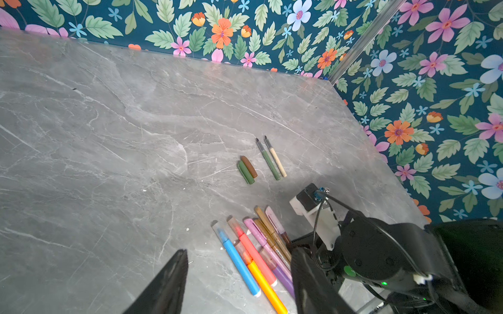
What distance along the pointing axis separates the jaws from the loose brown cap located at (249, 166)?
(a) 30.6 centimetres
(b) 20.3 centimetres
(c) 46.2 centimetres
a
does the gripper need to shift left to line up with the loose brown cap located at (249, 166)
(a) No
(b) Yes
a
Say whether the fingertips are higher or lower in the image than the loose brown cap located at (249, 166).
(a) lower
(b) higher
a
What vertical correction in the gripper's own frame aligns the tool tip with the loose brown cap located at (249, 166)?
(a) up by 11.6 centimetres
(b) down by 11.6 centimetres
b
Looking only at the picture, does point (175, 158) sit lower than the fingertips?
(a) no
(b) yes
a
